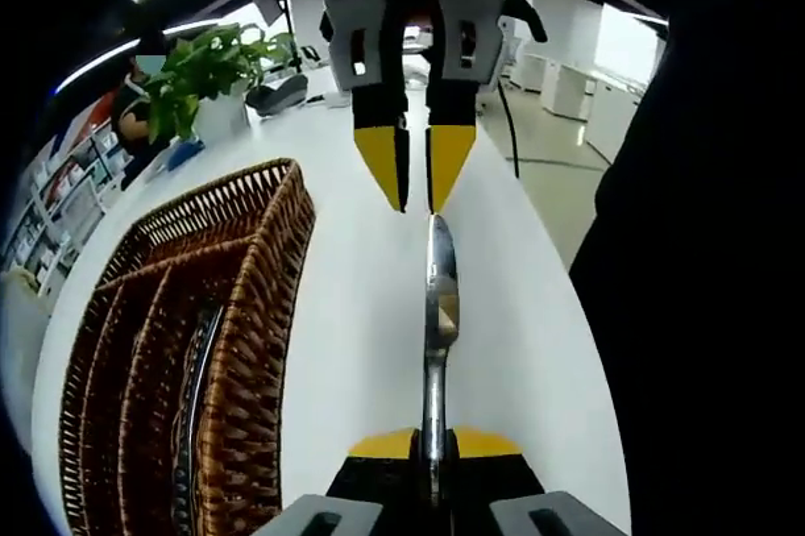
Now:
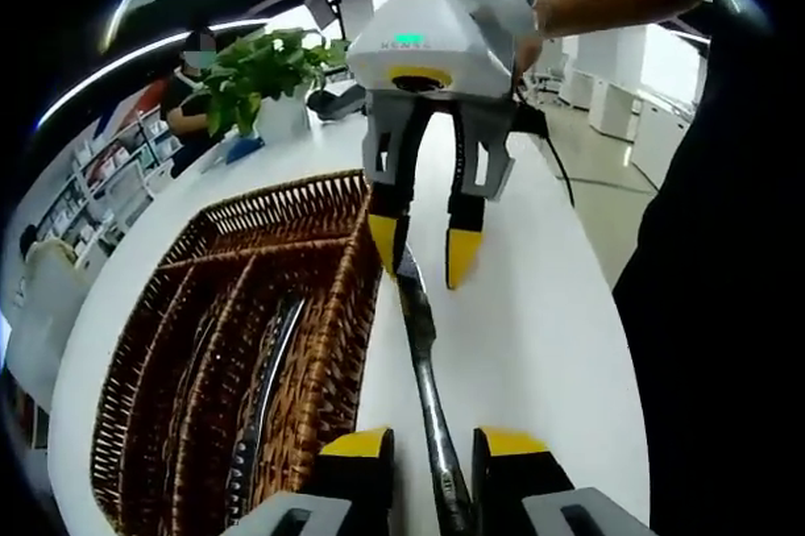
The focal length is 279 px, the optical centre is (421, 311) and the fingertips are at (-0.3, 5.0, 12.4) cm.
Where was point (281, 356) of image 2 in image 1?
[202, 372]
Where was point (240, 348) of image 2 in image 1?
[165, 369]
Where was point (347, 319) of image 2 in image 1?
[253, 329]
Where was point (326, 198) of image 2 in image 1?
[247, 195]
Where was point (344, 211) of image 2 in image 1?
[263, 206]
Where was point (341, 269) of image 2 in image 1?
[242, 271]
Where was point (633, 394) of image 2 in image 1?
[603, 387]
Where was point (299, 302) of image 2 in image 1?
[218, 311]
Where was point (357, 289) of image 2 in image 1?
[265, 292]
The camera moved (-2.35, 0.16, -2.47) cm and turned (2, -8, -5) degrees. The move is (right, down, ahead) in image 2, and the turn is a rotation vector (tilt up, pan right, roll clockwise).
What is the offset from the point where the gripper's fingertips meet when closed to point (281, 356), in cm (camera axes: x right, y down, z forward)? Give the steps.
In image 1: (202, 372)
Lens distortion: too large to triangulate
Depth: about 17.2 cm
Right of the camera: about -9.6 cm
Down from the camera: about 3.0 cm
From the fingertips = (right, down, depth) - fingertips = (-9.6, 3.0, 17.2) - (-0.3, 5.0, 12.4) = (-9.3, -2.0, 4.8) cm
If I closed now, would that point be between the fingertips? no
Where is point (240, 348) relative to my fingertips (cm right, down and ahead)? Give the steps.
In image 1: (165, 369)
Lens distortion: too large to triangulate
Depth: about 16.0 cm
Right of the camera: about -12.4 cm
Down from the camera: about 2.5 cm
From the fingertips = (right, down, depth) - fingertips = (-12.4, 2.5, 16.0) - (-0.3, 5.0, 12.4) = (-12.1, -2.5, 3.6) cm
If I closed now, would that point be between the fingertips? no
